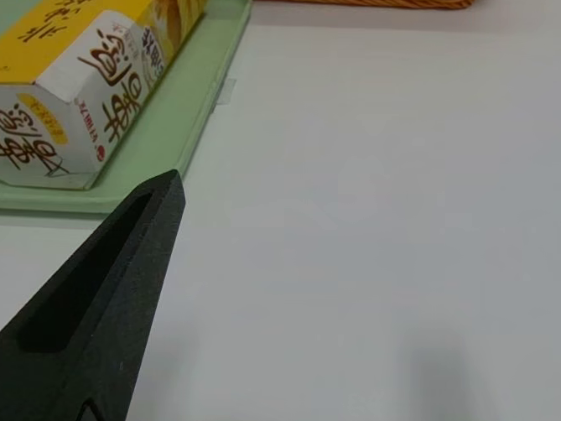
<question>From where this photo was taken, how far away is the long yellow carton at pixel 79,52 in centimeters? Just the number.</question>
<answer>26.7</answer>
<question>How far back from the lens is point 507,306 in centimeters? Just the number.</question>
<answer>22.0</answer>
<question>Is the camera more than 40 cm away from point 75,2?</question>
<answer>No.</answer>
